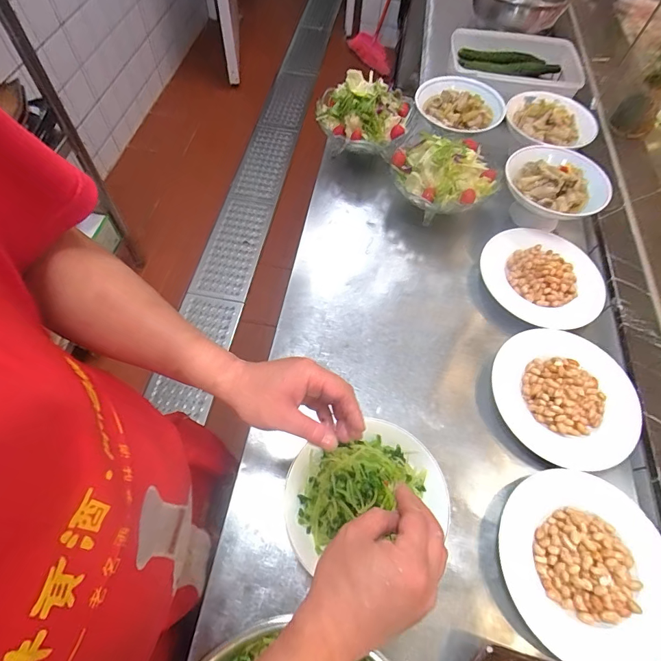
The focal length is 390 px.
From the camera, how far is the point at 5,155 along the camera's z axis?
0.931 ft

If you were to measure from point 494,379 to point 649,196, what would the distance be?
27.36 inches

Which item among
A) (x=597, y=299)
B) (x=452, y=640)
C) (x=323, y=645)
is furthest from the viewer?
(x=597, y=299)

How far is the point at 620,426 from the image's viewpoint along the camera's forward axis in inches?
25.09

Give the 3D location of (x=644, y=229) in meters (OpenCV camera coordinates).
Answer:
(0.737, -0.237, 0.922)

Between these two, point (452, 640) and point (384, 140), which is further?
point (384, 140)

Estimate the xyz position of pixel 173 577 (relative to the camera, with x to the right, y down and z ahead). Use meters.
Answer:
(-0.147, 0.232, 0.369)

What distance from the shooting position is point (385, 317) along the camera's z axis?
724 mm

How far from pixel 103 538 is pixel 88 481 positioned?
0.143 feet

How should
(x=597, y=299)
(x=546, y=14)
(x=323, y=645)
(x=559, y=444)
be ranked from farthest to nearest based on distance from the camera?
(x=546, y=14) > (x=597, y=299) > (x=559, y=444) > (x=323, y=645)

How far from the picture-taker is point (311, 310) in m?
0.719

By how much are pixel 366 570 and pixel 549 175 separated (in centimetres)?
83.7

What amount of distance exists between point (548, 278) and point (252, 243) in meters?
1.339

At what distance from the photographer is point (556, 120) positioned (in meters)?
0.944

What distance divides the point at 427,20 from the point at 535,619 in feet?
5.920

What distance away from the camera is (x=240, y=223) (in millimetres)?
1849

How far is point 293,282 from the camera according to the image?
2.436ft

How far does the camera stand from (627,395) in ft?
2.156

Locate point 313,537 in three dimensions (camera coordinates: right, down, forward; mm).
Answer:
(-20, 251, 476)

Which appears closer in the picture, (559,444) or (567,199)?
(559,444)

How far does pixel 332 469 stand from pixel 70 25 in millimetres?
2296

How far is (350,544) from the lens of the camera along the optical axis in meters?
0.300

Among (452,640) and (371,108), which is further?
(371,108)
